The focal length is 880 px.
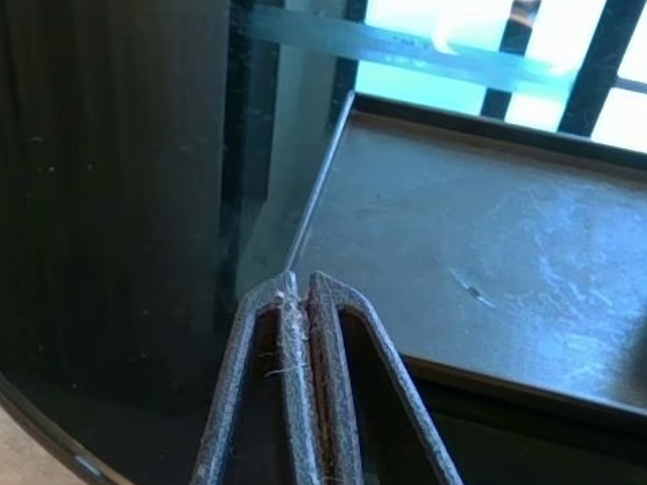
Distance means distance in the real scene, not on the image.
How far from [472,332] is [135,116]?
0.281 m

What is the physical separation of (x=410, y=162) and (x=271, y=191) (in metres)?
0.100

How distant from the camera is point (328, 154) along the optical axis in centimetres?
60.6

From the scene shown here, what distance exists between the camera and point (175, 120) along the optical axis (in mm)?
624

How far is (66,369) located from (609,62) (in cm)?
53.1

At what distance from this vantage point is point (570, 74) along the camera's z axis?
2.446ft

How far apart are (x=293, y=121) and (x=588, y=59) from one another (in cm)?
27.3

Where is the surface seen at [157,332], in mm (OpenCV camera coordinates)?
(-91, 49, 471)

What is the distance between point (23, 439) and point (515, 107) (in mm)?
603

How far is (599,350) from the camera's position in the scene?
50.2cm

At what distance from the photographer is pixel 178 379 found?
44.8 cm

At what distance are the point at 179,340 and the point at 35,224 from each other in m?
0.127

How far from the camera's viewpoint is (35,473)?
34.73 inches

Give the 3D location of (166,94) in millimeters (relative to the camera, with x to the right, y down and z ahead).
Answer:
(-115, -105, 646)

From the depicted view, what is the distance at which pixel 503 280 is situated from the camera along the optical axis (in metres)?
0.536

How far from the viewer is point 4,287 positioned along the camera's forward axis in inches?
18.81

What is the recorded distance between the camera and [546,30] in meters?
0.796

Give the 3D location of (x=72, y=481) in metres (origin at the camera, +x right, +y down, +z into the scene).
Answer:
(-0.265, 0.251, 0.883)
